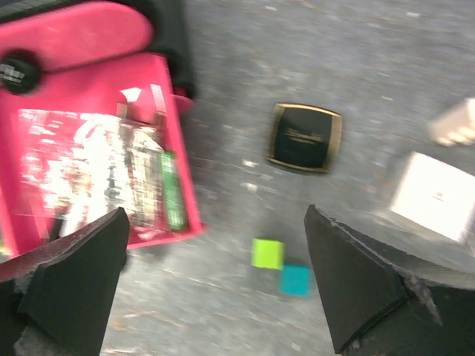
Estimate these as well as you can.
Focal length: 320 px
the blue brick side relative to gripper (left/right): right
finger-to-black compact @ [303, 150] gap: 0.186 m
